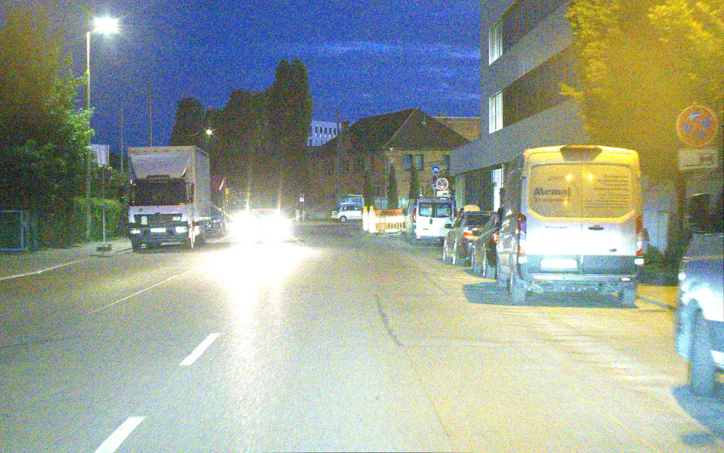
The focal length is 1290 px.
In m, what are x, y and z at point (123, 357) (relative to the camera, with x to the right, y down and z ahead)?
(-2.36, 1.34, 12.88)

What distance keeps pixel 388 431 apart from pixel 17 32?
1795 inches

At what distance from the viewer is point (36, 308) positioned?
19.4 metres

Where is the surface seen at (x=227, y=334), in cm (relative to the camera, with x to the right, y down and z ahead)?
(-154, 130, 1511)

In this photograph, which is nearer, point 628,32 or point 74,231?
point 628,32

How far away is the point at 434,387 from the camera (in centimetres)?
1095

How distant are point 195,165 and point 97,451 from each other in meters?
41.0

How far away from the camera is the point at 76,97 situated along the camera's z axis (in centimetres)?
5175

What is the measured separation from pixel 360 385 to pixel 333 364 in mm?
1529

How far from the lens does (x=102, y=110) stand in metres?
52.4

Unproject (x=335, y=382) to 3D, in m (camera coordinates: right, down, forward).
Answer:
(-0.20, 1.36, 11.02)

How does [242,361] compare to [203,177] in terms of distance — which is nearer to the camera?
[242,361]

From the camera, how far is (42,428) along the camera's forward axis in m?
8.83

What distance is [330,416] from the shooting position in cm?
923

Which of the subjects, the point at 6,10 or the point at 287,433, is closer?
the point at 287,433

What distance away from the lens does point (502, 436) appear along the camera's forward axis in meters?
8.57

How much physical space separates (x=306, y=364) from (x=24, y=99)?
39249 mm

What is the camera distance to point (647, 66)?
27.7 metres

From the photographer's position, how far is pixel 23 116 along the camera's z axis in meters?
49.0

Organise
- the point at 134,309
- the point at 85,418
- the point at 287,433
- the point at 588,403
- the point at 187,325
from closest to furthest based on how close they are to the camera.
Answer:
1. the point at 287,433
2. the point at 85,418
3. the point at 588,403
4. the point at 187,325
5. the point at 134,309

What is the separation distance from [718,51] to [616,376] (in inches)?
431

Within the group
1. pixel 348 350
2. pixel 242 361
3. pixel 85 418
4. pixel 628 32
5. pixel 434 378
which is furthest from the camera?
pixel 628 32

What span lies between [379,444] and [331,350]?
5329 mm
